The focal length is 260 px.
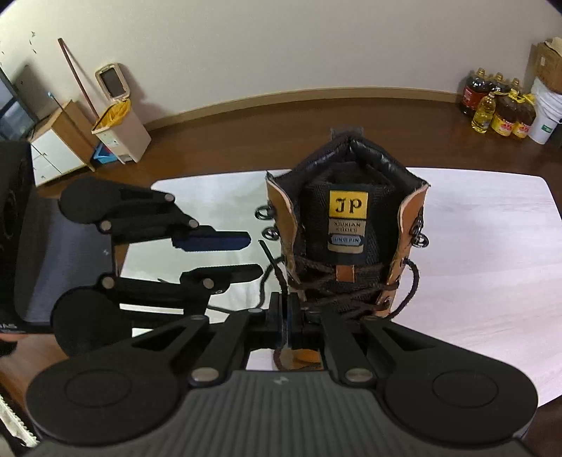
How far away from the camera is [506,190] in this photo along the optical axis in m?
0.30

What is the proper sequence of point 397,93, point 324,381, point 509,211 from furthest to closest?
1. point 397,93
2. point 509,211
3. point 324,381

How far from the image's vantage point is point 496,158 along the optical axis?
3.558 ft

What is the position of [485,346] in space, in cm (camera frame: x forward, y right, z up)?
(22.3, 23.6, -12.3)

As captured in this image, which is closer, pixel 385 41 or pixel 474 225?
pixel 474 225

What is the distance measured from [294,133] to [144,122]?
122.0cm

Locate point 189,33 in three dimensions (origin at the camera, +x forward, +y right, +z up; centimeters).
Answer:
(109.8, -54.2, 120.1)

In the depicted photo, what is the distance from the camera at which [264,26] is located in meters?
1.10

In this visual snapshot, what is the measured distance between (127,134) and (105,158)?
0.36 meters

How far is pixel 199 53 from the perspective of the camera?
124.1 cm

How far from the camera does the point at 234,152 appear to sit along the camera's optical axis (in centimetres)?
142.7

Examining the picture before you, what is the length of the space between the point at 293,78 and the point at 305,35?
12.61 inches

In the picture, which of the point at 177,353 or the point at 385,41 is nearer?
the point at 177,353

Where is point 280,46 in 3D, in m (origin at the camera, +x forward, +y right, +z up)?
(1.232, -0.016, 1.137)

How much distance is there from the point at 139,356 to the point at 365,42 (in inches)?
66.67

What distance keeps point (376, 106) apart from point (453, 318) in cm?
153.5

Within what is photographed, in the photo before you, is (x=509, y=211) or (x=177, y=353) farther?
(x=509, y=211)

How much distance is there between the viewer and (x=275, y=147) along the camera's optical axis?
1384 mm

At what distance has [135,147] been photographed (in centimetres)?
154.3

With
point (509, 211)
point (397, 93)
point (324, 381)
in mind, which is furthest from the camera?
point (397, 93)

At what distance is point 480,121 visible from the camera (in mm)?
1167

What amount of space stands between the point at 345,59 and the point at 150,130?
1.50 metres

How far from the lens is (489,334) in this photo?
0.746 ft
